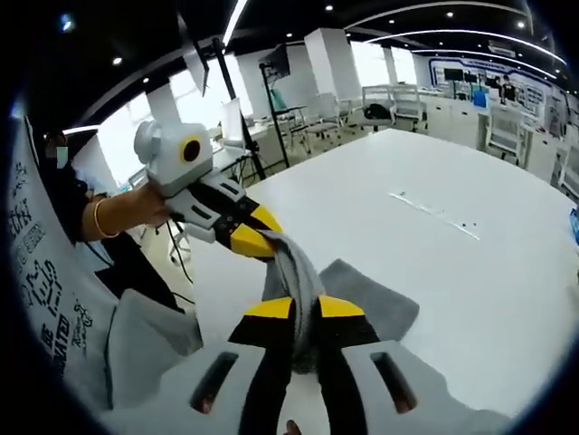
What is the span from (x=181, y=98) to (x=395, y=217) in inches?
197.56

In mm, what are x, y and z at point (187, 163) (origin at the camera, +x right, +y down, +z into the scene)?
(-115, -49, 169)

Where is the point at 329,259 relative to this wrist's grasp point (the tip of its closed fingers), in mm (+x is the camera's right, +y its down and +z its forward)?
(49, 43, 248)

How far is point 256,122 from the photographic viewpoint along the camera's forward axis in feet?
10.361

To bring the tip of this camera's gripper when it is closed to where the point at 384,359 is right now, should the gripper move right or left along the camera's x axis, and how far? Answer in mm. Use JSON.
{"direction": "right", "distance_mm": 18}

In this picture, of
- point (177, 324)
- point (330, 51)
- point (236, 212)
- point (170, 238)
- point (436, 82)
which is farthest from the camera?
point (436, 82)

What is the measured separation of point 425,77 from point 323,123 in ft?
18.595

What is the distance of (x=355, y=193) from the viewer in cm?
54.5

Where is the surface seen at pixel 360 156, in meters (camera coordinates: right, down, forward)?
(0.256, -0.229, 0.757)

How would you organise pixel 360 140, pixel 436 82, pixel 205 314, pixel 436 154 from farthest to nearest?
pixel 436 82 → pixel 360 140 → pixel 436 154 → pixel 205 314

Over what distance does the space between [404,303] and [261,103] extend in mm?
5108

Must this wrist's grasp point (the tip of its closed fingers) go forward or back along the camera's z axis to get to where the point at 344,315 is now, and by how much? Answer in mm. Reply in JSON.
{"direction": "back", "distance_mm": 47}

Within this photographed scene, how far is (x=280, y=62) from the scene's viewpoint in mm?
1433

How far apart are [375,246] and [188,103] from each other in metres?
4.957

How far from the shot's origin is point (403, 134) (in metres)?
0.880

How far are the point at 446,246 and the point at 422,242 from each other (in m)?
0.058

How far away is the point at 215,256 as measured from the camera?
1.551 feet

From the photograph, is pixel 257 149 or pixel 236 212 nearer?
pixel 236 212

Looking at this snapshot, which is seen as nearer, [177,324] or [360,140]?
[177,324]

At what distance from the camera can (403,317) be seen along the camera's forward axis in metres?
0.232

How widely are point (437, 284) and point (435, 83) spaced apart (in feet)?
25.880

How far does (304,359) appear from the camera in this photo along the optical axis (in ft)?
0.312

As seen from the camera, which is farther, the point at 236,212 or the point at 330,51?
the point at 330,51

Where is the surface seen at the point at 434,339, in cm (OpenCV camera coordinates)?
(20.0, 19.0, 18.1)

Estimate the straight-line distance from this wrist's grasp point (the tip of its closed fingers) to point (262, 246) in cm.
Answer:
6.9

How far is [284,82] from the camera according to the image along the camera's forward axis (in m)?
4.146

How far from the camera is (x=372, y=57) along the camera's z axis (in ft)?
13.484
